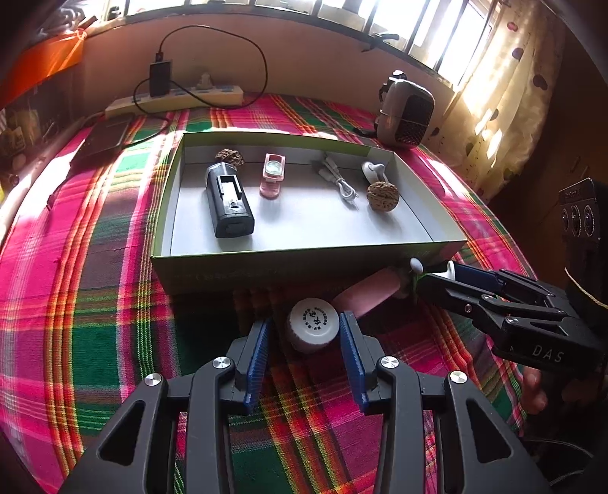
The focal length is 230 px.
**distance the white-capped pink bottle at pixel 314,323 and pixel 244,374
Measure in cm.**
5.2

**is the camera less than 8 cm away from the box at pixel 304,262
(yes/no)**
No

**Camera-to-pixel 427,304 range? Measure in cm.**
16.7

